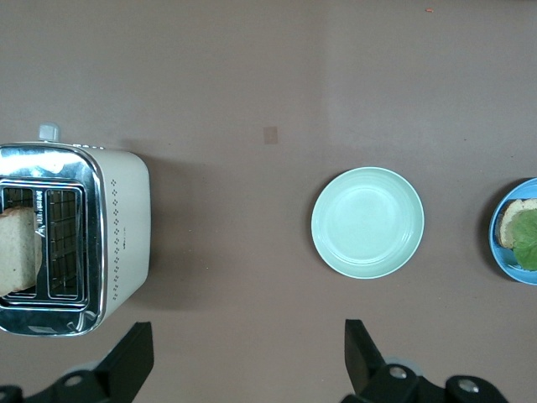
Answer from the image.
Which is nearer the gripper: the slice at pixel (19, 253), or the toaster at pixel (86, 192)?

Pretty sure it's the toaster.

